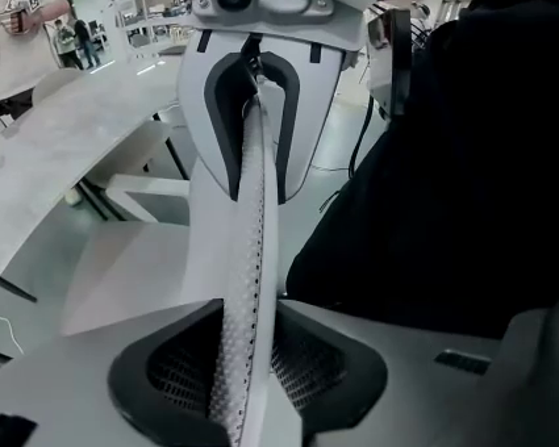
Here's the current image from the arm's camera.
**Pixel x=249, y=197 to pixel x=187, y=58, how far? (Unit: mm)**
Going straight from pixel x=249, y=197 to pixel x=187, y=58 covers 97 mm.

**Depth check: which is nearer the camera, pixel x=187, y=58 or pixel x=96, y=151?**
For pixel x=187, y=58 versus pixel x=96, y=151, closer to the camera is pixel x=187, y=58.

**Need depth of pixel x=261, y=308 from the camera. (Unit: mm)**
Seen from the camera, pixel x=261, y=308 lies at a depth of 89 mm.

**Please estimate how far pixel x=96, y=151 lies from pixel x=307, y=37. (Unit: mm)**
Measured in 3D, the distance from pixel x=96, y=151 to pixel x=307, y=37 is 414 mm.

